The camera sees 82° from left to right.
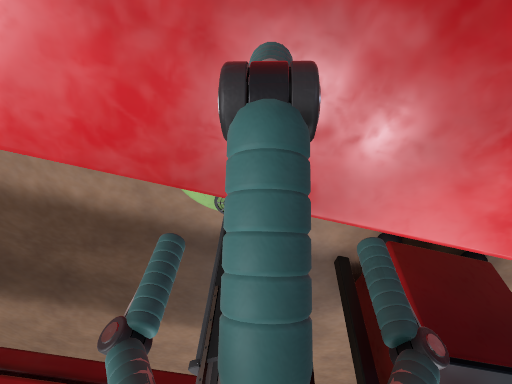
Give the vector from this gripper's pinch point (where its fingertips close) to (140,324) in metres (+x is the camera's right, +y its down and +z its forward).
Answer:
(-0.051, 0.048, -0.020)

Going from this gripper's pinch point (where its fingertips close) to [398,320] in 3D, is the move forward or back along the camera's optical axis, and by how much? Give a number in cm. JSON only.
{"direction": "back", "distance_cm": 2.1}

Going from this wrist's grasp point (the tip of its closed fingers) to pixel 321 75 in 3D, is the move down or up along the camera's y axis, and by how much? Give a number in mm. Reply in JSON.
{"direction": "up", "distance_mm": 100}

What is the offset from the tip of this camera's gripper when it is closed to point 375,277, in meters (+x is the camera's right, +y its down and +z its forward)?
(0.045, 0.034, -0.005)

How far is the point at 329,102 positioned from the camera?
10.30 inches

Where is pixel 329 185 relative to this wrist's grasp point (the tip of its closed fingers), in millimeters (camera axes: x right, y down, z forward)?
(73, -10, 186)

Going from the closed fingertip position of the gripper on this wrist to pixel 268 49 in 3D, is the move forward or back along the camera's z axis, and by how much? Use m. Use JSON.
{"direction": "back", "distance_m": 0.050}

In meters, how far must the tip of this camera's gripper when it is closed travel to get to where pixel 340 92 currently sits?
0.166

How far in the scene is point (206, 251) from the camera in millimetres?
1731

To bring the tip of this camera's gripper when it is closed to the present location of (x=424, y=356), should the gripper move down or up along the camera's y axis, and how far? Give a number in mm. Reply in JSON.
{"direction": "down", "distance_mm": 54}

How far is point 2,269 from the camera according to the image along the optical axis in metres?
1.949

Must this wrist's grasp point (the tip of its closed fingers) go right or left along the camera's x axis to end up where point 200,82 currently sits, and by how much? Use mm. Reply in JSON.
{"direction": "left", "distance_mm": 54}

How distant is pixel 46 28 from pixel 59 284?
2278 mm

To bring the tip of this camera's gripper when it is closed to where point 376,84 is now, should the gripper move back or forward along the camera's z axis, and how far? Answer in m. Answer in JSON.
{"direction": "forward", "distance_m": 0.117}

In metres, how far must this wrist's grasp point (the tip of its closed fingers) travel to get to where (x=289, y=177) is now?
0.091

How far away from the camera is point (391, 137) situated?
280 millimetres

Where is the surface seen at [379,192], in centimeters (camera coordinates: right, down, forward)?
(13.4, 0.1, 32.1)

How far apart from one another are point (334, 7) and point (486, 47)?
12.3 centimetres

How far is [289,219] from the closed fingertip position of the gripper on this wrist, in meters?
0.092

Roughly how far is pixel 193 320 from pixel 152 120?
88.87 inches
